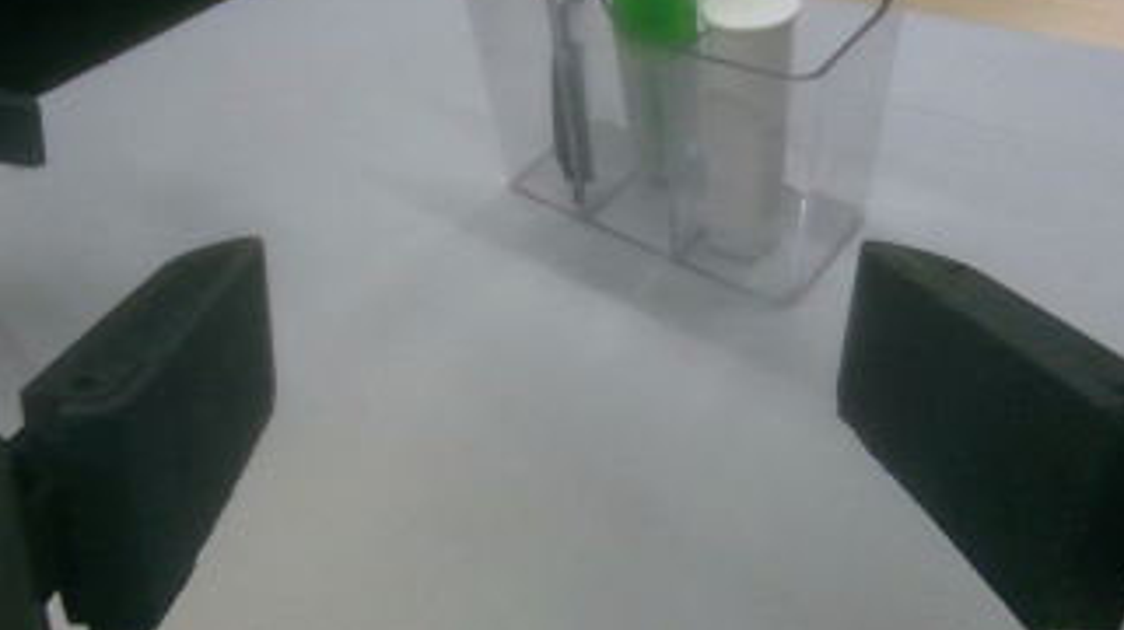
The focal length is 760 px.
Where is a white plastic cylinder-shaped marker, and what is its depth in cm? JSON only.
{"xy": [751, 8], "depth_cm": 21.1}
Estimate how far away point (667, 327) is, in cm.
24.9
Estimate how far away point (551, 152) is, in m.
0.281
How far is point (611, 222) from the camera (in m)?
0.282
